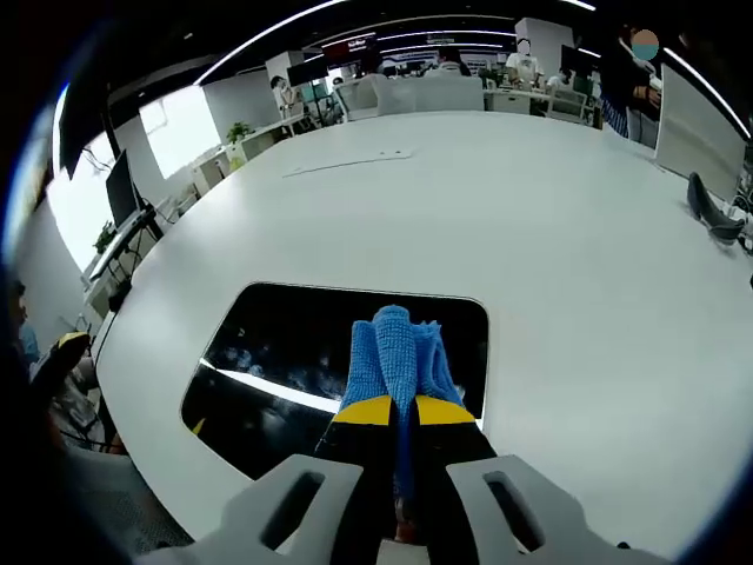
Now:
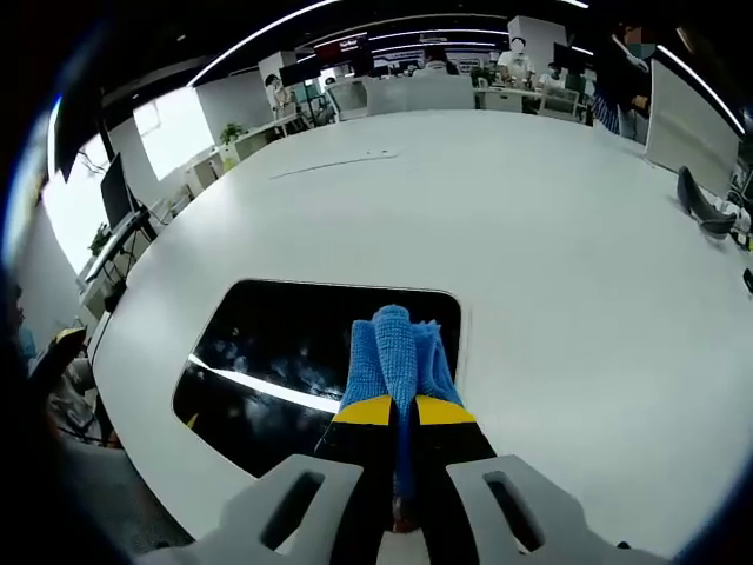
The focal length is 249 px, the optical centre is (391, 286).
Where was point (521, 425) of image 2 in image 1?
[543, 433]
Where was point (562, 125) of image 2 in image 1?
[571, 128]
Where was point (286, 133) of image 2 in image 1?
[293, 133]
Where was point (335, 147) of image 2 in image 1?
[345, 147]
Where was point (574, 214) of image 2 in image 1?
[589, 220]
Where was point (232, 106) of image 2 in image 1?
[239, 105]
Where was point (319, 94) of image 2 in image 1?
[326, 94]
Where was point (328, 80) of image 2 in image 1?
[336, 80]
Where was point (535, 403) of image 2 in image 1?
[556, 410]
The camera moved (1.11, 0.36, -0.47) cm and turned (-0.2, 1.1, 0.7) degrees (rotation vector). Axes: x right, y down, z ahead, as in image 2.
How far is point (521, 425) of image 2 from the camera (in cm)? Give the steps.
Same point in image 1: (543, 433)
Lens distortion: too large to triangulate
Estimated depth ≈ 10.7 cm
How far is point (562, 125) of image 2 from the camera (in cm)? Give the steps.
Same point in image 1: (571, 128)
Lens distortion: too large to triangulate
Estimated depth ≈ 56.2 cm
